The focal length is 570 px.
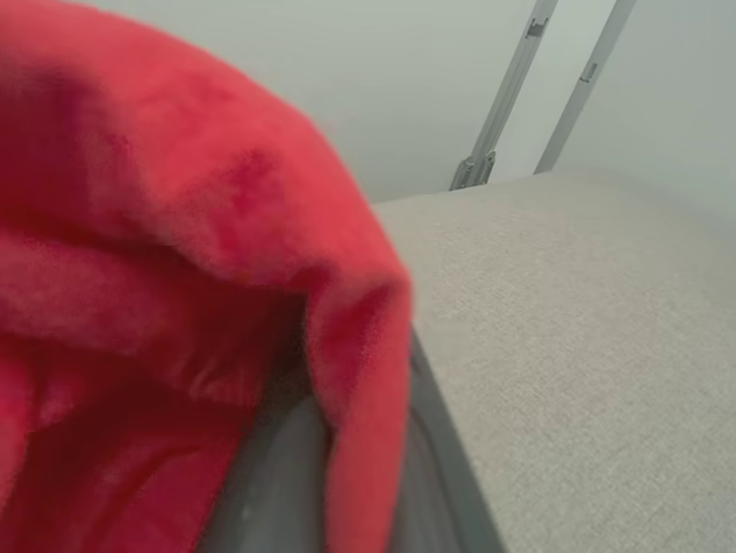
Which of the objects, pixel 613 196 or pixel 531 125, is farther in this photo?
pixel 531 125

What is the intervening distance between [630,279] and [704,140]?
17.84 inches

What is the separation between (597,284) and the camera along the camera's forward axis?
484mm

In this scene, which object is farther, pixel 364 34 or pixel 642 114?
pixel 642 114

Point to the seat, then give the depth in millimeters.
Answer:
(659, 418), 361 millimeters

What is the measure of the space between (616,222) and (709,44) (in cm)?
38.8

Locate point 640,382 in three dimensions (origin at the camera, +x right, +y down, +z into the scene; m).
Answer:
(0.180, 0.070, 0.384)

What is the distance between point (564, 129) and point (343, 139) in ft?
1.347

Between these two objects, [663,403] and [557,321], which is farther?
[557,321]

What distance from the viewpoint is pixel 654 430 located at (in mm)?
351

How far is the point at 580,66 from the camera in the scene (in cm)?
95.0

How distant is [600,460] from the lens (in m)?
0.321

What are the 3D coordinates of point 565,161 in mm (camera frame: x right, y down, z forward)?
(345, -203, 998)

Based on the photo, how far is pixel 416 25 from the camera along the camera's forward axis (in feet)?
2.634

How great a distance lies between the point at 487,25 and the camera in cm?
89.6

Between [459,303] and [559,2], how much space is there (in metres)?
0.782

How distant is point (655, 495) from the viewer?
12.22 inches

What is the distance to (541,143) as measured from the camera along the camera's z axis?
1.037 metres
